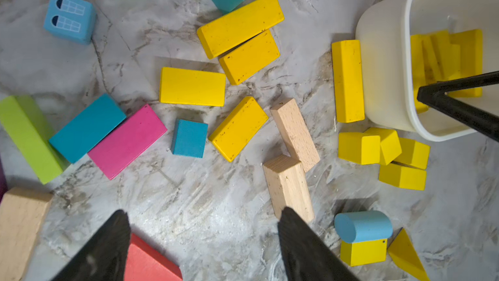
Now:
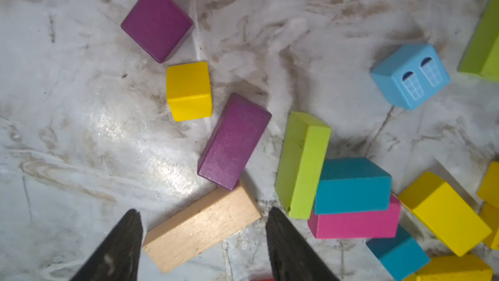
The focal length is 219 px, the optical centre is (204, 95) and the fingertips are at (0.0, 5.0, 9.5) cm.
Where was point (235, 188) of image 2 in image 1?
[1, 199]
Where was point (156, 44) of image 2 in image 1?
out of view
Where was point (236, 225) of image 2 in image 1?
[31, 227]
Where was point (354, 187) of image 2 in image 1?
[84, 122]
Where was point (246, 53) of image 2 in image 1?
out of view
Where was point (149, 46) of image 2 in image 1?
out of view
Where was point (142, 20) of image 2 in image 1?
out of view
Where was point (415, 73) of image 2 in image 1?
[59, 15]
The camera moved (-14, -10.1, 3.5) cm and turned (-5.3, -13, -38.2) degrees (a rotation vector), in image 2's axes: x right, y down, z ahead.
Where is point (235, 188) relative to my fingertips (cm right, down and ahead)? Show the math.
In image 1: (1, 199)
Lens distortion: small
Corrected for the turn = (1, 199) rotated by (5.3, 13, 38.2) degrees = (68, 56)
Shift in x = 68 - 235 = -167 px
Pixels from centre = 68 - 204 = -136 px
Depth = (focal length * move right - pixels from centre * move ahead) / shift = (219 * (-14) - (-136) * 3.5) / (-167) = (-3066 - (-476)) / (-167) = -2590 / (-167) = 15.5 cm
Right of the camera ~ 2.2 cm
Down from the camera ~ 6.1 cm
Offset = (right, down, depth) - fingertips = (2.2, 6.1, 15.5) - (0.0, 5.0, 9.5) = (2.2, 1.1, 6.0) cm
Is that point where the fingertips would close? no
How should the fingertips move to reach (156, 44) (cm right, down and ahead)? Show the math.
In image 1: out of view, so can't triangulate
Depth ~ 12.1 cm
Right of the camera ~ -2.6 cm
Down from the camera ~ -2.6 cm
Offset = (right, down, depth) - fingertips = (-2.6, -2.6, 12.1) - (0.0, 5.0, 9.5) = (-2.6, -7.6, 2.6) cm
Is that point where the fingertips would close? no
